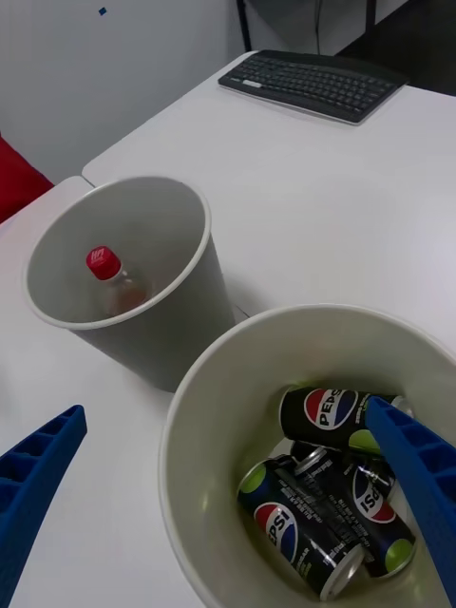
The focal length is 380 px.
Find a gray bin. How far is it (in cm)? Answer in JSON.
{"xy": [175, 318], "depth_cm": 36.3}
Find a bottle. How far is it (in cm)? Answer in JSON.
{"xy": [113, 280], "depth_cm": 41.5}
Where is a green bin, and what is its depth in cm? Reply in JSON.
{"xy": [195, 446], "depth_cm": 28.5}
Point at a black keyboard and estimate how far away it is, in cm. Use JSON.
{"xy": [314, 84], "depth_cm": 83.9}
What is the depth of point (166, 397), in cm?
52.2
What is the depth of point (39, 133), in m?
1.634
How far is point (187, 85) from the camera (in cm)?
192.8
